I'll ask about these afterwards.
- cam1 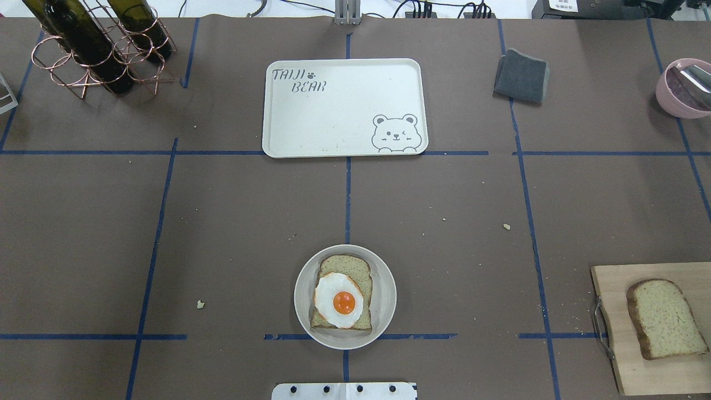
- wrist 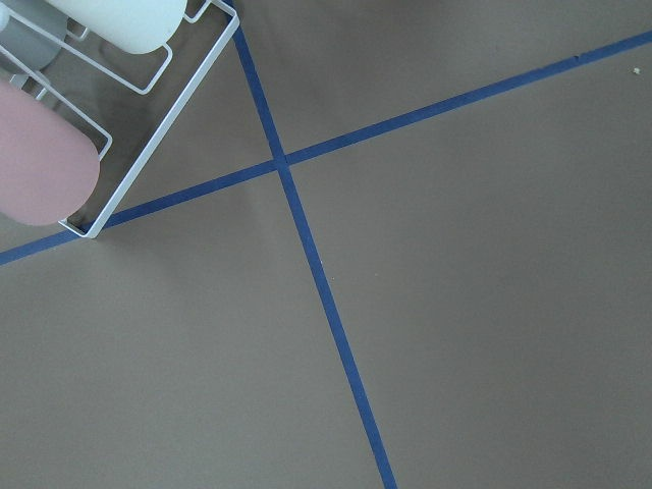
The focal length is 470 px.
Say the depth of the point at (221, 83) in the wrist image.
Approximately 16 inches.

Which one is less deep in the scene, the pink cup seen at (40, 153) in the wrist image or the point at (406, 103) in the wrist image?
The pink cup seen at (40, 153) in the wrist image.

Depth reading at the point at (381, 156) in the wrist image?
Approximately 16 inches.

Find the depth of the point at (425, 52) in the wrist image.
Approximately 16 inches.

